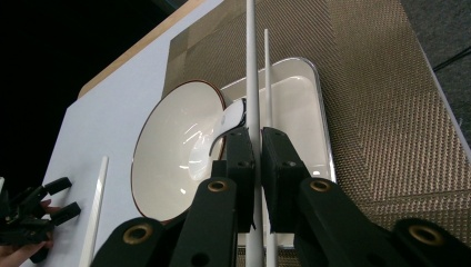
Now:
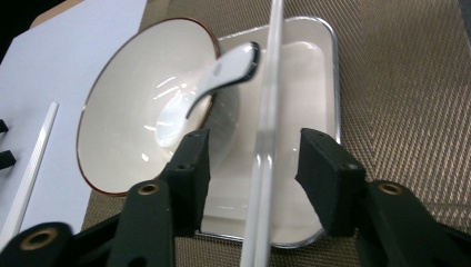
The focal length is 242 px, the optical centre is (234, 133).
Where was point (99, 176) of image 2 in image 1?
[151, 210]
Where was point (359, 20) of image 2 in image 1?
[336, 51]
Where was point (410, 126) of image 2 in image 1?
[390, 132]
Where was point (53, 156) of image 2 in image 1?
[110, 201]
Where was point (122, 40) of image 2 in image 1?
[152, 96]
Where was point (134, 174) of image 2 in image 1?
[177, 205]
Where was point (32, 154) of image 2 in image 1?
[93, 202]
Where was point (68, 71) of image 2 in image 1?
[112, 129]
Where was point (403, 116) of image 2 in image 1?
[383, 125]
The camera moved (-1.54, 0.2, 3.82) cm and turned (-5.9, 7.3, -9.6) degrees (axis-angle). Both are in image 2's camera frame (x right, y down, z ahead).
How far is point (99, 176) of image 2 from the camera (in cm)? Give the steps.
Match in image 1: (151, 210)
Lens distortion: small
Without the rotation = (151, 210) rotated by (5.9, -7.3, 9.6) degrees = (107, 169)
Disparity in x = 107 - 99 = 8 px, too small to triangulate
Depth ≈ 14.7 cm
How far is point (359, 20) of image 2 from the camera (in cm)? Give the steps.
Match in image 1: (336, 51)
Lens distortion: small
Without the rotation = (336, 51) rotated by (5.9, -7.3, 9.6) degrees = (318, 43)
Disparity in x = 318 - 359 = -41 px
Pixels from centre = 318 - 234 = 84 px
Depth = (focal length · move right - pixels from centre · move ahead) / disparity = (242 · (-1.54) - 84 · 3.82) / (-41) = (-372.68 - 320.88) / (-41) = -693.56 / (-41) = 16.9 cm
